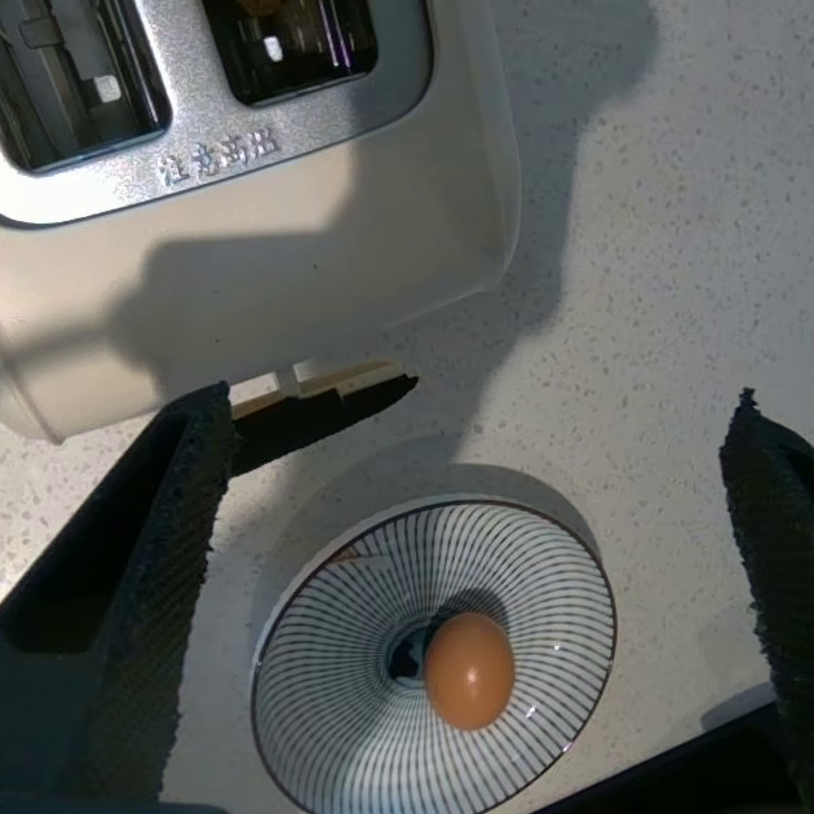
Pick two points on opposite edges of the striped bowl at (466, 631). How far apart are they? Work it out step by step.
Physical size ≈ 17.8 cm
Opposite edges: (284, 791), (575, 536)
Size in the image = √((575 - 284)² + (791 - 536)²) = 387 px
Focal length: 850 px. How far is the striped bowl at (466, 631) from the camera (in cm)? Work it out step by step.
Depth = focal length × physical size / size in the image = 850 × 17.8 / 387 = 39.1 cm
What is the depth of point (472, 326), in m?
0.37
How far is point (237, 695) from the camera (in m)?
0.39
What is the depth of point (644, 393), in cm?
41.5
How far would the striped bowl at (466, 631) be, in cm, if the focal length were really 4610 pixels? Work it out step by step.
Depth = focal length × physical size / size in the image = 4610 × 17.8 / 387 = 212.0 cm
